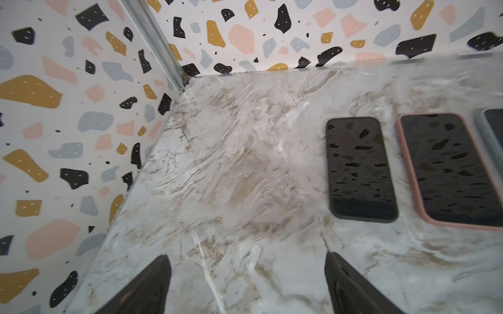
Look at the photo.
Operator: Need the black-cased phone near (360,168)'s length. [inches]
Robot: 6.0
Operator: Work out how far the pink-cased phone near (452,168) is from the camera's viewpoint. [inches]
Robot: 8.4
